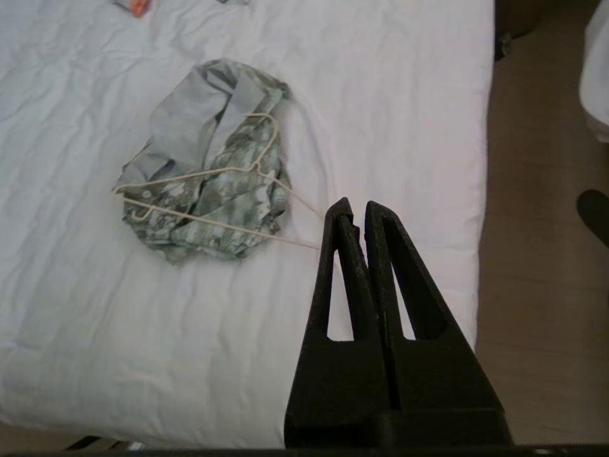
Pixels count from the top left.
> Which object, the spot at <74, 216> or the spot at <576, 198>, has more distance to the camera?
the spot at <576, 198>
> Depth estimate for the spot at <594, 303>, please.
1130 mm
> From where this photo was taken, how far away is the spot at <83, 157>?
782 mm
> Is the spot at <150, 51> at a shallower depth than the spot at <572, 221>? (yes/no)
yes
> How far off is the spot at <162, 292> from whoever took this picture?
669 mm
